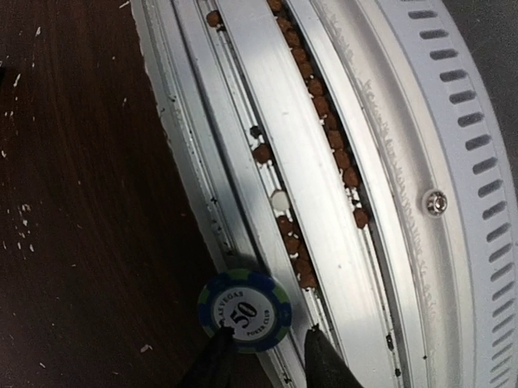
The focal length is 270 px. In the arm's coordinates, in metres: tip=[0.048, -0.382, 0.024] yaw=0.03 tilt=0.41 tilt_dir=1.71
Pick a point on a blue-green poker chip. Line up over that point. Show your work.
Blue-green poker chip: pixel (241, 299)
Going straight down, the gripper lands at: (270, 330)
Error right in the picture: about -0.011 m
Error up in the picture: about 0.014 m
Picture right, in the arm's axes = (cos(yaw), sin(yaw)) = (cos(0.03), sin(0.03)) = (1.000, 0.030)
Picture up, in the arm's axes = (-sin(yaw), cos(yaw)) = (-0.030, 1.000)
Move = error right * picture right + error up * picture up = -0.011 * (1.000, 0.030) + 0.014 * (-0.030, 1.000) = (-0.011, 0.014) m
Target = tip + move = (0.048, -0.382) + (-0.011, 0.014) = (0.037, -0.368) m
Distance to move = sqrt((-0.011)^2 + 0.014^2) = 0.018 m
Lined up before the move (within 0.02 m)? 0.018 < 0.02, so yes
